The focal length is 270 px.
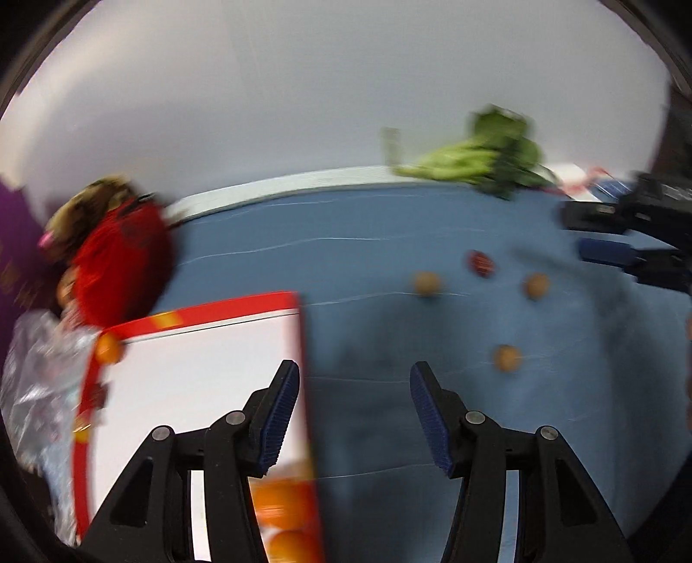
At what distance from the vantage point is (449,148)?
0.990 feet

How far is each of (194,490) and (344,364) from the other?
161 mm

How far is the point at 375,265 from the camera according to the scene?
24.5cm

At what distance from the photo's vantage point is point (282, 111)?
27.2 cm

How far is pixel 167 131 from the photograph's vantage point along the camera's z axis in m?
0.26

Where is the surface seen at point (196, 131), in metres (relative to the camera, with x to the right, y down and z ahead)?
(-0.218, -0.232, 0.272)

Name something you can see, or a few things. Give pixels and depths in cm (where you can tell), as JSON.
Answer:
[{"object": "clear plastic bag", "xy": [39, 381]}, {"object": "blue tablecloth", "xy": [368, 268], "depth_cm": 24.4}]

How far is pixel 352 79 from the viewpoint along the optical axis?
0.24m

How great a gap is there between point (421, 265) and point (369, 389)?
0.12 m

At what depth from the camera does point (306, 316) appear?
8.76 inches

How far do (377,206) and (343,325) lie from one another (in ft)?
0.50

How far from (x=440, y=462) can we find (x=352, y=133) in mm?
361

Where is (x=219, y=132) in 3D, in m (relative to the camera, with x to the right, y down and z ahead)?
(-0.183, -0.227, 0.283)

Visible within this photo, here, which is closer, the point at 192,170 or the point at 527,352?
the point at 527,352

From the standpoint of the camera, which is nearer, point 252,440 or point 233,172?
point 252,440

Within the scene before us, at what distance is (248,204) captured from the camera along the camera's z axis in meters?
0.32

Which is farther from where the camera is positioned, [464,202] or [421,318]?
[464,202]

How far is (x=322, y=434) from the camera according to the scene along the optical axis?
6.52 inches
